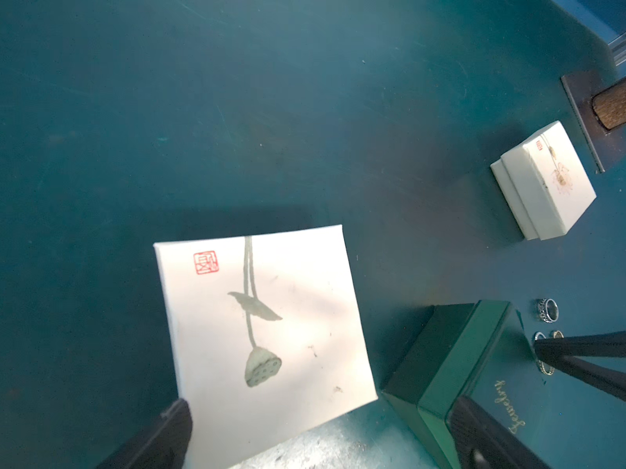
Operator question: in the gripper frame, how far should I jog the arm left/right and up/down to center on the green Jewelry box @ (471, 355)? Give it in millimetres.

Right by 83 millimetres, then down by 29 millimetres.

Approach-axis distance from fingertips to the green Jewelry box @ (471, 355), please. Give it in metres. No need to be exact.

About 0.04 metres.

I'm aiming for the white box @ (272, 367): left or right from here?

Left.

